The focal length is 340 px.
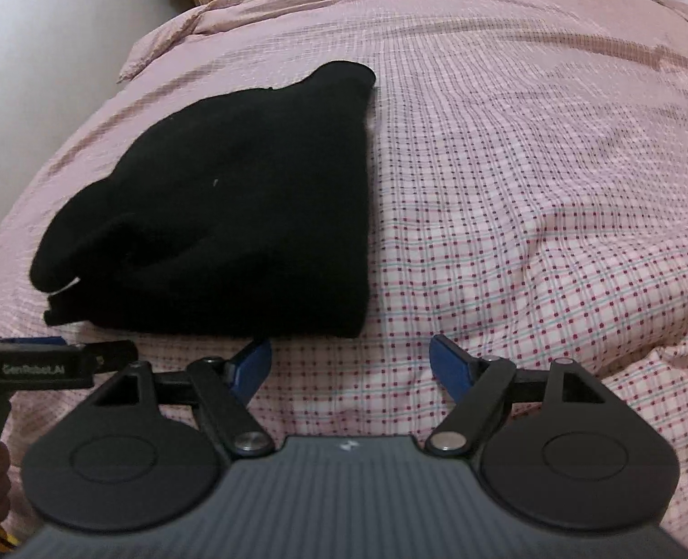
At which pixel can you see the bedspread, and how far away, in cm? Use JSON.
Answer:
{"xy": [527, 187], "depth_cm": 17.4}

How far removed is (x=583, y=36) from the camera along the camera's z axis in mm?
273

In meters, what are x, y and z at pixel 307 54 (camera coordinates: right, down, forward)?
(-0.055, -0.329, 0.416)

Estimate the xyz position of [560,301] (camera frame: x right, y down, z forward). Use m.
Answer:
(0.098, 0.011, 0.131)

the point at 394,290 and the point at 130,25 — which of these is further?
the point at 130,25

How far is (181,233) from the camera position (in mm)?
147

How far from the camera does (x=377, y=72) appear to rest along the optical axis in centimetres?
30.8

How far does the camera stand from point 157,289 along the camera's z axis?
138 mm

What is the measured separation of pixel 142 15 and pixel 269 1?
215.9cm

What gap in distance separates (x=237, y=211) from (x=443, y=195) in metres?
0.109

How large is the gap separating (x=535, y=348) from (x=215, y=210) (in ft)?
0.523

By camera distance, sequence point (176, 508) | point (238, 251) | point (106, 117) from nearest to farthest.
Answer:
point (176, 508) → point (238, 251) → point (106, 117)

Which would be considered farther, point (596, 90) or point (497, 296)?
point (596, 90)

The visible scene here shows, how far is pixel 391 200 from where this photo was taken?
17.9 cm

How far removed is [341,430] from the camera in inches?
5.11

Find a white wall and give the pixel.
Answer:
(51, 51)

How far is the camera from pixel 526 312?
137 mm

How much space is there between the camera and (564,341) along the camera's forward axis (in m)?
0.121
